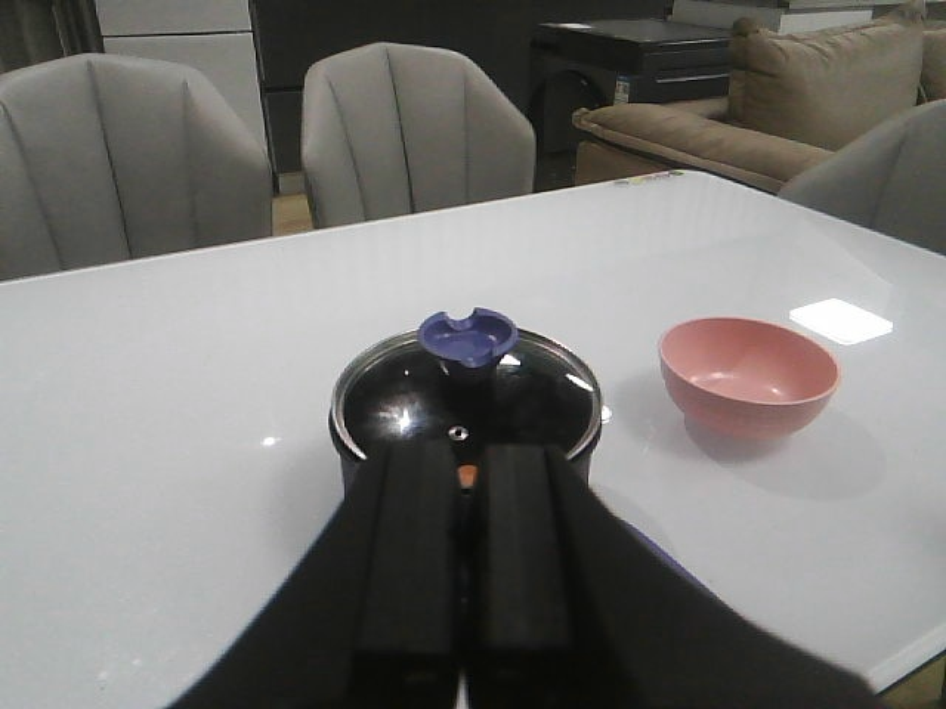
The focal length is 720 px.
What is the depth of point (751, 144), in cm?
150.6
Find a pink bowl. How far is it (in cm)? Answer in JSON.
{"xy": [747, 377], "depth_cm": 60.7}
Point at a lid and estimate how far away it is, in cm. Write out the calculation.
Pixel: (399, 392)
Endpoints: (336, 386), (597, 386)
Apparent size = 597 - 336 = 261 px
Physical size ≈ 16.6 cm
Depth = focal length × physical size / apparent size = 720 × 16.6 / 261 = 45.8 cm
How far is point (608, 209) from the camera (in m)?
1.036
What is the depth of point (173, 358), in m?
0.670
